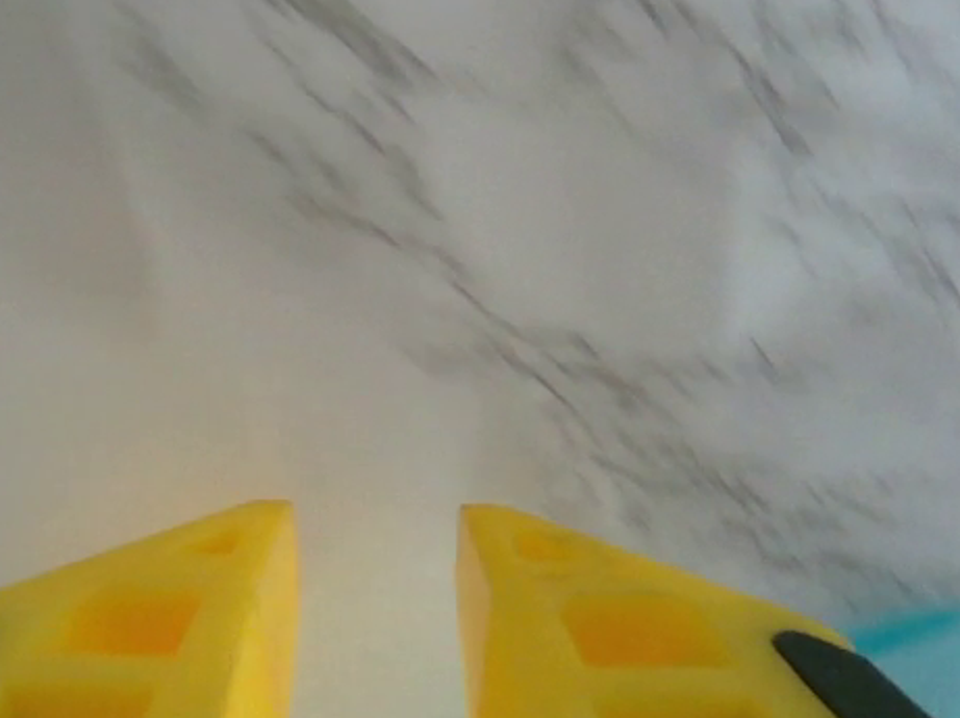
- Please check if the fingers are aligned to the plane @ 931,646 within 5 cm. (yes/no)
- No.
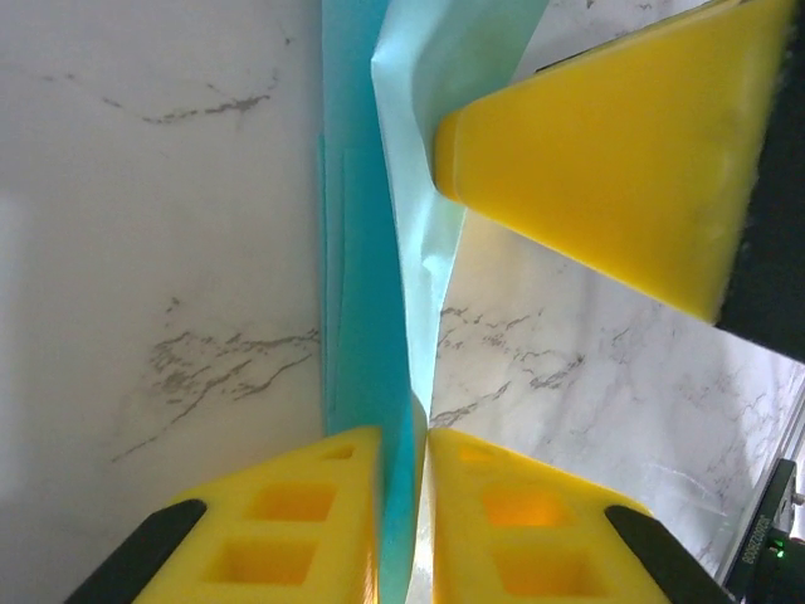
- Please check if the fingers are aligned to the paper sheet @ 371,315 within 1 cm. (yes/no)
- No.
